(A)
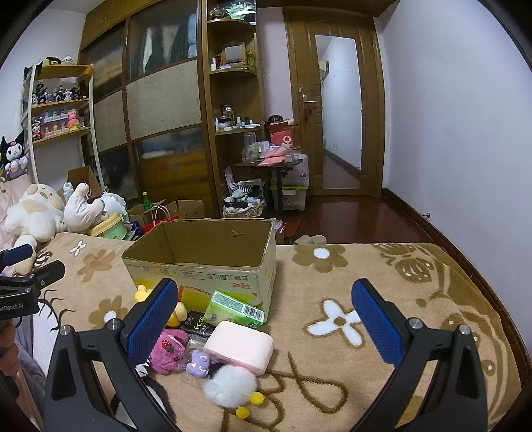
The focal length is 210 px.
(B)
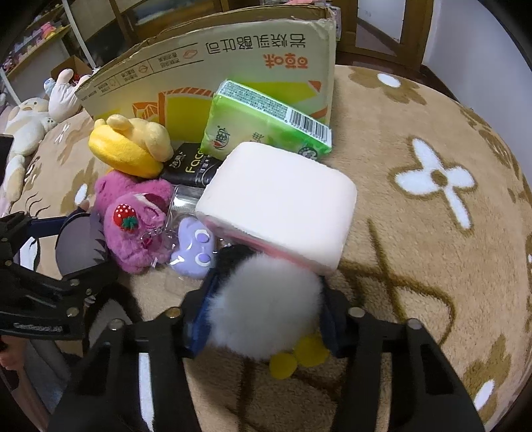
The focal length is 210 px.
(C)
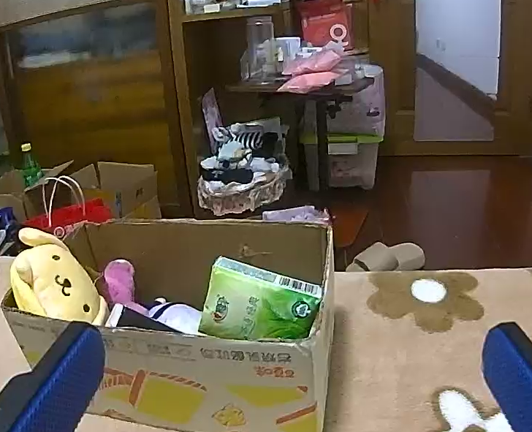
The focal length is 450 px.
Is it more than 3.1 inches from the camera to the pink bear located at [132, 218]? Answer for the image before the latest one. Yes
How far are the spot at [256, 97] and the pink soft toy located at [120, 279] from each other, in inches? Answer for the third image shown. Roughly 50.0 inches.
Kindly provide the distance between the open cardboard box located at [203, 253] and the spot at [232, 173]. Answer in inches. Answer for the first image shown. My estimate is 48.9 inches.
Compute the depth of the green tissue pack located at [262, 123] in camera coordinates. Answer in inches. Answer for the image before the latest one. It's 4.1 inches away.
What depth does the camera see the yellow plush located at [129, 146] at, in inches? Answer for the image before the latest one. Depth: 4.6 inches.
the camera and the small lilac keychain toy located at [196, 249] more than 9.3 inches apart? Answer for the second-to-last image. No
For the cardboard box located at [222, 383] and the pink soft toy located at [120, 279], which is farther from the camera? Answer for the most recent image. The pink soft toy is further.
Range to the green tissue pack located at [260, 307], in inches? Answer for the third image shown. Roughly 11.4 inches from the viewpoint.
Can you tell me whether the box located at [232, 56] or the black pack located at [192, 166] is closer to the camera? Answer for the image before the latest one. The box is closer to the camera.
